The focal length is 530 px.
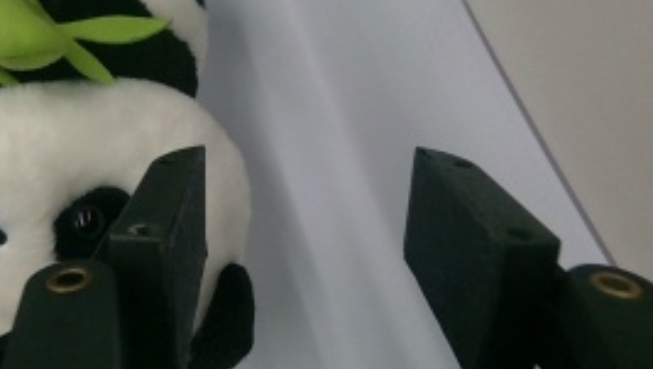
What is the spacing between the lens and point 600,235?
246mm

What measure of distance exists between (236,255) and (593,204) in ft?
0.513

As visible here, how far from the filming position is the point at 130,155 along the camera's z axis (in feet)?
0.514

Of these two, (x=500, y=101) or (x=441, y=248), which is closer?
(x=441, y=248)

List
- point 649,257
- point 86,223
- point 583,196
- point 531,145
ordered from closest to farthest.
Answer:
point 86,223, point 649,257, point 583,196, point 531,145

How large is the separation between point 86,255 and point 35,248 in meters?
0.014

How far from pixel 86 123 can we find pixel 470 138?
189 millimetres

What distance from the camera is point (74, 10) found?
16.2 centimetres

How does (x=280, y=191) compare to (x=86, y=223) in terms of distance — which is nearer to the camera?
(x=86, y=223)

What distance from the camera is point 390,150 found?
0.273 metres

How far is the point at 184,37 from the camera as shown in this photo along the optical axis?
20.8cm

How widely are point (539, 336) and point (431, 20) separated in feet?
0.840

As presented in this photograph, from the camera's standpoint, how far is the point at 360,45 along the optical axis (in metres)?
0.299

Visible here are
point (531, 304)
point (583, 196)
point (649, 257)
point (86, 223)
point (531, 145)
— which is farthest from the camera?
point (531, 145)

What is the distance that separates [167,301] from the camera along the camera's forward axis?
71mm

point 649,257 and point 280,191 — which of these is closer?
point 649,257

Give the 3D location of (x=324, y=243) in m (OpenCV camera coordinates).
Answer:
(-0.002, 0.027, 0.253)

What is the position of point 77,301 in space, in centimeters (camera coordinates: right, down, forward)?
(-3.0, 1.4, 6.1)

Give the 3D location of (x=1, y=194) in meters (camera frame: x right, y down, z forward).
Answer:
(-0.090, 0.003, 0.138)

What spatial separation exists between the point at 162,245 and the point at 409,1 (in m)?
0.277

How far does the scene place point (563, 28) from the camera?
0.728 feet

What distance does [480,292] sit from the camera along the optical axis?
0.259 feet

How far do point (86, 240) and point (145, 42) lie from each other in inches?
2.87
